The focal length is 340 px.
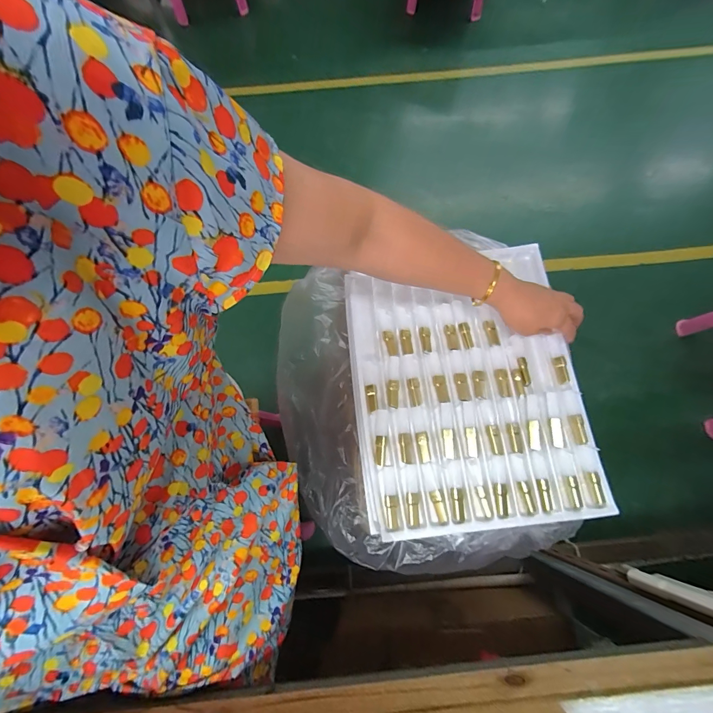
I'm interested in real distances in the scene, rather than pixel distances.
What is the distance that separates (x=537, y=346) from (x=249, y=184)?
46.1 centimetres

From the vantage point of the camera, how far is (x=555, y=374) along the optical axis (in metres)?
0.499

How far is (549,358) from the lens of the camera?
504 millimetres

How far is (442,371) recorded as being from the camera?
0.495 m

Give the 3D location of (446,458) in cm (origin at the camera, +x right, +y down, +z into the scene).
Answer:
(12.1, 13.7, 46.1)

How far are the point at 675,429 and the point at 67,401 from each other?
130.0 centimetres

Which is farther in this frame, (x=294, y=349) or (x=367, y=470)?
(x=294, y=349)

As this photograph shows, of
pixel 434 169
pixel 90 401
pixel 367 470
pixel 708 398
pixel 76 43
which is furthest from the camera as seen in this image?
pixel 434 169

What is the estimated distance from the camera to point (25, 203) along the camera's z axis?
12.6cm

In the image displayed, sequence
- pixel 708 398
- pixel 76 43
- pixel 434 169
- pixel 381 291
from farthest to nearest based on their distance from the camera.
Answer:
pixel 434 169
pixel 708 398
pixel 381 291
pixel 76 43

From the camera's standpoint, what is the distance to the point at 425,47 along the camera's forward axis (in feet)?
5.736

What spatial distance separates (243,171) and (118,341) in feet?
0.372

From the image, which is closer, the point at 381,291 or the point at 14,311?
the point at 14,311

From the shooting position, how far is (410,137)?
1.511 metres

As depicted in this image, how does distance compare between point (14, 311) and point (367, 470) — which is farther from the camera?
point (367, 470)

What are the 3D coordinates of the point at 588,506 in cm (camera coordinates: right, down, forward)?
(30.2, 19.5, 44.3)

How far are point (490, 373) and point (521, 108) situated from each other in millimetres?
1506

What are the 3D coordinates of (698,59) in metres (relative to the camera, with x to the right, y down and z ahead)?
(1.504, -1.304, 1.499)

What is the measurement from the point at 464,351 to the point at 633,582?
0.414 m

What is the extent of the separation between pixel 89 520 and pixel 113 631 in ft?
0.639

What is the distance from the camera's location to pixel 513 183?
1465 mm

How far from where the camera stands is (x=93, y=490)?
188 mm

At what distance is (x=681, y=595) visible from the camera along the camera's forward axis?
0.417m
